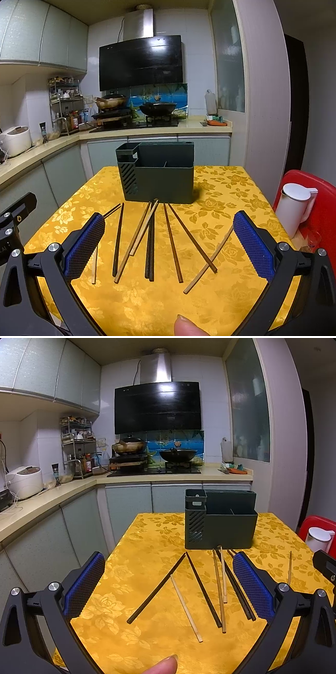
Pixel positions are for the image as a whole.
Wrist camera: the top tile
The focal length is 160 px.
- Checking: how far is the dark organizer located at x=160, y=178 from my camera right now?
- 422 mm
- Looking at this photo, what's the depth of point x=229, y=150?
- 1106 mm
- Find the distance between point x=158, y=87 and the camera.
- 1472 mm
